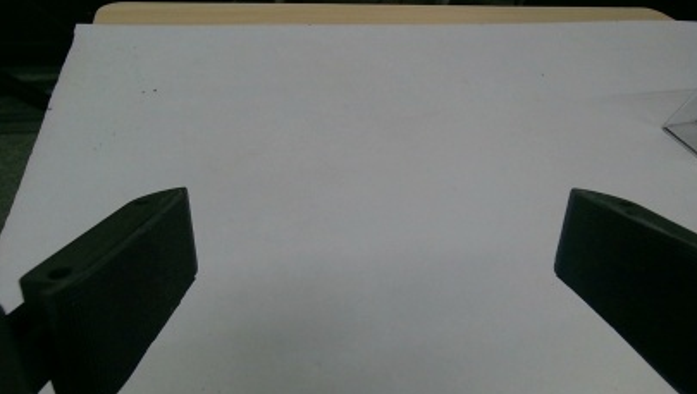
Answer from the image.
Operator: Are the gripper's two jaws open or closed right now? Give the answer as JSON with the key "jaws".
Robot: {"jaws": "open"}
Operator: please estimate depth for the spot at (x=696, y=121)
(Unit: meters) Reply in plain English.
Robot: Around 0.339 m.
Operator: Can you tell me which is farther away, the surface at (x=549, y=384) or the surface at (x=400, y=207)? Reply in plain English.
Robot: The surface at (x=400, y=207) is the more distant one.
Operator: Please tell me the depth of the surface at (x=641, y=217) as seen from the camera. (Unit: meters) Reply in plain English.
Robot: About 0.075 m from the camera.
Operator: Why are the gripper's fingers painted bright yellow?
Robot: The gripper's fingers aren't bright yellow; they are dark, nearly black.
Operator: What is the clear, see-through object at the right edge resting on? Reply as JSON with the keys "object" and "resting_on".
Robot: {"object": "clear see-through object", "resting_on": "white surface"}
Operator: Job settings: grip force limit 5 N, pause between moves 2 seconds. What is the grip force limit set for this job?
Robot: 5 N
Operator: Could you check if the surface at (x=603, y=186) is closer to the camera than 0.12 m? Return a boolean.
Robot: False
